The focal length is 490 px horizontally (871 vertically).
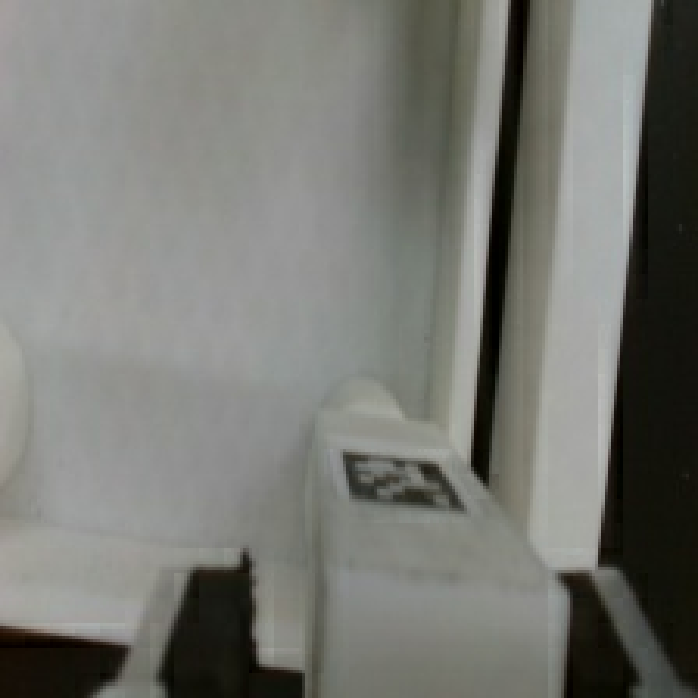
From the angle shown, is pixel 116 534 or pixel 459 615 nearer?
pixel 459 615

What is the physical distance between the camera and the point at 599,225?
125 millimetres

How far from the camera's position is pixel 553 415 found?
0.420ft

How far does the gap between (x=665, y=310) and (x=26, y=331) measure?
0.647ft

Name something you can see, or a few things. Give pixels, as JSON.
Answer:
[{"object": "tagged leg", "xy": [400, 515]}]

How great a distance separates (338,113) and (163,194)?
0.053 metres

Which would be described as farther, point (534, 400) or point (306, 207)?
point (306, 207)

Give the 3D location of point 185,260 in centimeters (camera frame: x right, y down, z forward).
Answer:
(-5.0, -1.4, 14.7)

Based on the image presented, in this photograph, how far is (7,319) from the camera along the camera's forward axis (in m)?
0.145

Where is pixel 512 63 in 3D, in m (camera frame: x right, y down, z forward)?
(0.047, -0.047, 0.147)

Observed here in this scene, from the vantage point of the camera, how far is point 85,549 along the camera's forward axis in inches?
5.70

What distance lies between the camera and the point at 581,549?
0.131 meters

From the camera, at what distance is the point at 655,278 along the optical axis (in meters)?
0.158

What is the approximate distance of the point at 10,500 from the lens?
0.148m

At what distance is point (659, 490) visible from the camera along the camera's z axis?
0.535ft

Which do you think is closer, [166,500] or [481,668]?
[481,668]

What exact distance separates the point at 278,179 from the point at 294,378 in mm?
34
